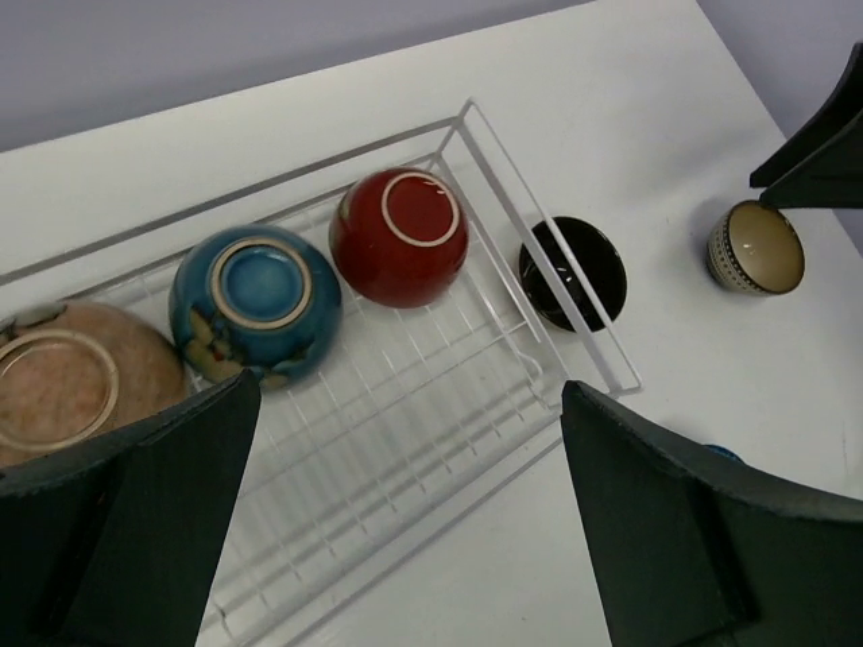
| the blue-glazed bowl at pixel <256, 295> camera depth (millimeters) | 331 |
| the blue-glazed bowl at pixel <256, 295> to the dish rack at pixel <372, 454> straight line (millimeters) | 178 |
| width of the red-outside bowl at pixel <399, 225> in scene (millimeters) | 103 |
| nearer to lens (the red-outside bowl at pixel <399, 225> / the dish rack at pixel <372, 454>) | red-outside bowl |
